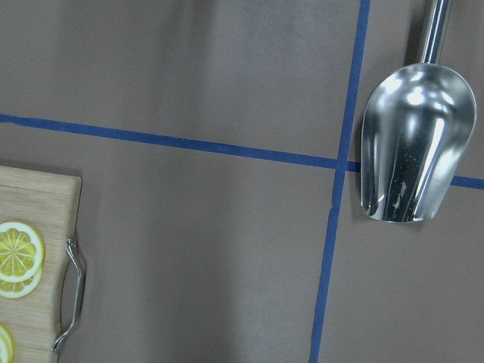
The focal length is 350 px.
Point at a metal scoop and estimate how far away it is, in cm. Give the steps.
Pixel: (419, 119)
Edges: (373, 92), (470, 135)
Apparent span = √((470 − 373)² + (135 − 92)²) = 106 px
True span ≈ 9.5 cm
Distance from the camera = focal length × true span / apparent span = 350 × 9.5 / 106 = 31.4 cm
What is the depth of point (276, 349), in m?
0.35
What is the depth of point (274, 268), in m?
0.35
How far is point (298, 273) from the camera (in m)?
0.35
